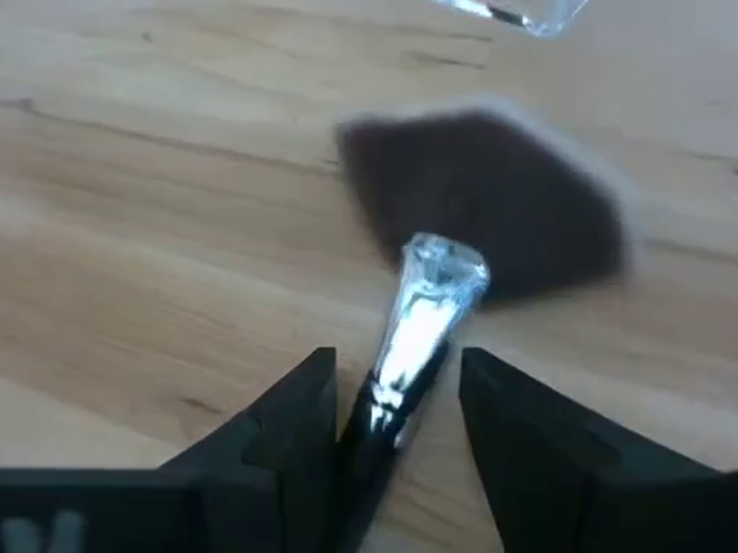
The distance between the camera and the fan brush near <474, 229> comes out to 0.119 m.
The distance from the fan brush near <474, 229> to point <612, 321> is 0.036 m.
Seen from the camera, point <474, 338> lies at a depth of 0.111 m.
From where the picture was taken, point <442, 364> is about 0.109 m away.
